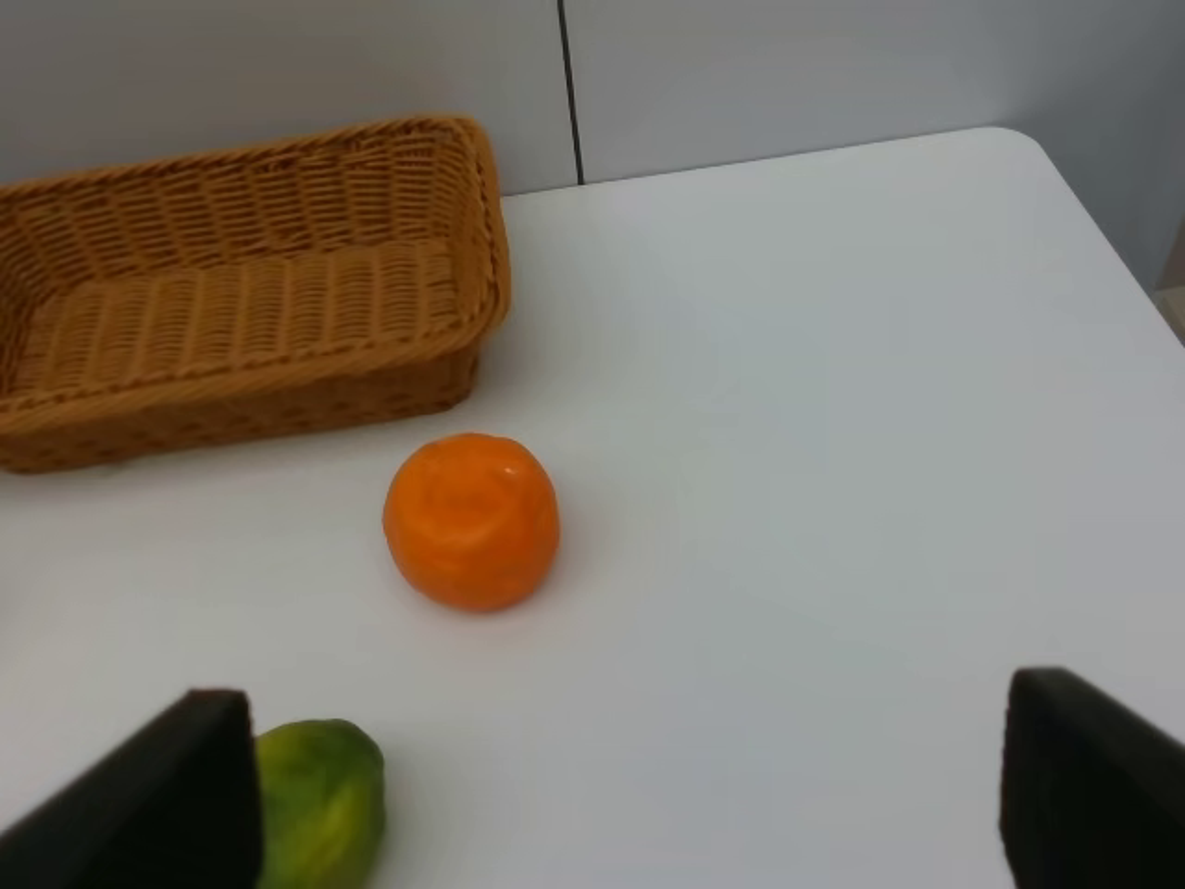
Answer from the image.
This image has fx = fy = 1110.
> Which vertical direction in the frame gets the orange-tan basket at (241, 399) over to the green fruit at (319, 801)?
down
> How must the orange at (471, 521) translate in the camera frame (left/right, up/down, forward/back) to arrive where the green fruit at (319, 801) is? In cm, please. Use signs: + is right and down and forward.
-4.0, +8.5, -7.9
> Relative to the orange at (471, 521), which way is the orange-tan basket at (241, 399) in the photo: right or left?
left
> Is the width of the orange at (471, 521) small enough for fingers that open to 5 centimeters? (yes/no)
no
